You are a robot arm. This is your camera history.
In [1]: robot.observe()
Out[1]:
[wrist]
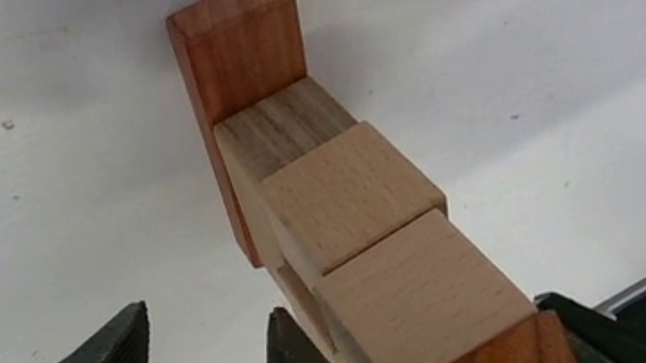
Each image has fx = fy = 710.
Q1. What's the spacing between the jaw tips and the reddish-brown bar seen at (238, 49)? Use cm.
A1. Around 6.6 cm to the reddish-brown bar seen at (238, 49).

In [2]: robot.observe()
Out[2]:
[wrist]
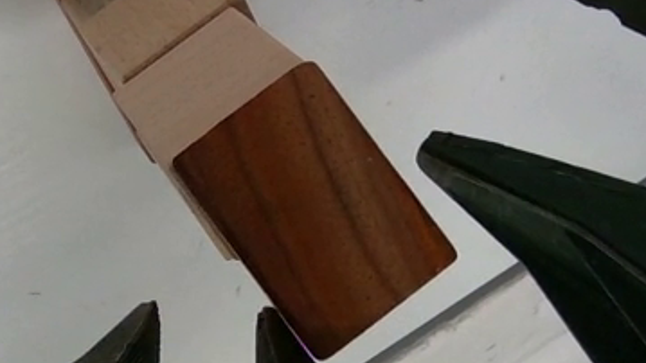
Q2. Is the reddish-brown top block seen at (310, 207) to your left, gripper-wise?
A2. no

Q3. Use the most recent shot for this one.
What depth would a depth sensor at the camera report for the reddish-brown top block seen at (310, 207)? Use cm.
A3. Somewhere near 11.6 cm.

